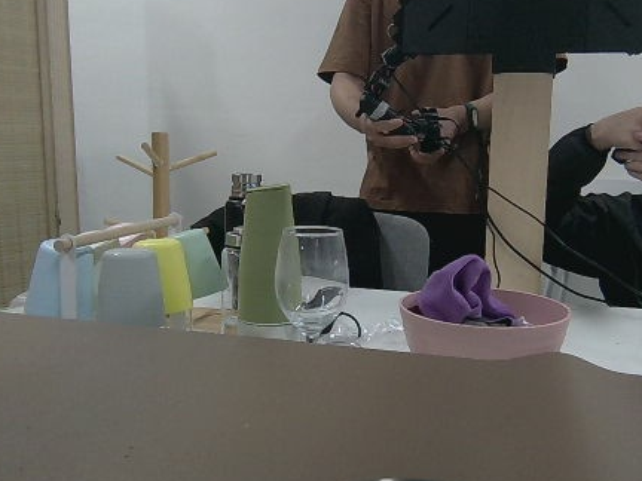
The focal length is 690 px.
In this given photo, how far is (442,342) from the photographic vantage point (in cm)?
72.7

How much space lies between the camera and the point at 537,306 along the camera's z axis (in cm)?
84.2

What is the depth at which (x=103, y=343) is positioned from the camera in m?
0.617

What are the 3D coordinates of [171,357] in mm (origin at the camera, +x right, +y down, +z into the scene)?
(-124, 97, 580)

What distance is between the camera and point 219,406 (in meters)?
0.479

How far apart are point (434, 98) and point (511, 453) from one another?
49.95 inches

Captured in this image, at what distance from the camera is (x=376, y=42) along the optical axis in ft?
5.438

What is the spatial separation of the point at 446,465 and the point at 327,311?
0.313 m

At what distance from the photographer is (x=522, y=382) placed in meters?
0.521

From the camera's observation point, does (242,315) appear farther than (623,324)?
No

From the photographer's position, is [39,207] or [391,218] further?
[39,207]

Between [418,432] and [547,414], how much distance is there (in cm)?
9.5

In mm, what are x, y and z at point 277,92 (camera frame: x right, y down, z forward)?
(-164, -559, 2640)

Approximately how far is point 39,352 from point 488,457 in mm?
389

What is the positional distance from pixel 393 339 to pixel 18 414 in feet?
1.884

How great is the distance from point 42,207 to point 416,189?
106.9 centimetres

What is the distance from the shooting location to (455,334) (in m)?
0.713

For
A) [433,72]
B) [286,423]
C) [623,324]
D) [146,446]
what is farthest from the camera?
[433,72]

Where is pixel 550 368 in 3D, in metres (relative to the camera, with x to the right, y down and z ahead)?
(0.184, 0.103, 0.542)

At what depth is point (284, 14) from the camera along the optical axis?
259.3cm

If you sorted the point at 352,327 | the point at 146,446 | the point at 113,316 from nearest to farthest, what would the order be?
the point at 146,446, the point at 113,316, the point at 352,327

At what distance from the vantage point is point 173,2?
2679mm

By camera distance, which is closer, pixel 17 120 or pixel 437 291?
pixel 437 291
